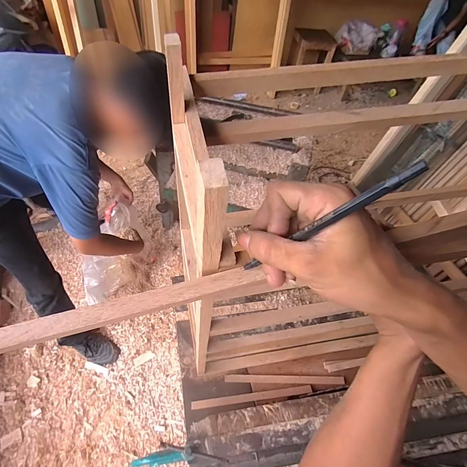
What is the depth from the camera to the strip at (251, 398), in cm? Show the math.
Edges: (191, 406), (311, 389)
Real size across the line of sight ≈ 28.9 cm
Size in pixels = √((311 − 191)² + (406 − 389)²) = 121 px
Focal length ≈ 290 px
Distance from the camera = focal length × real size ÷ size in pixels = 290 × 28.9 ÷ 121 = 69.3 cm
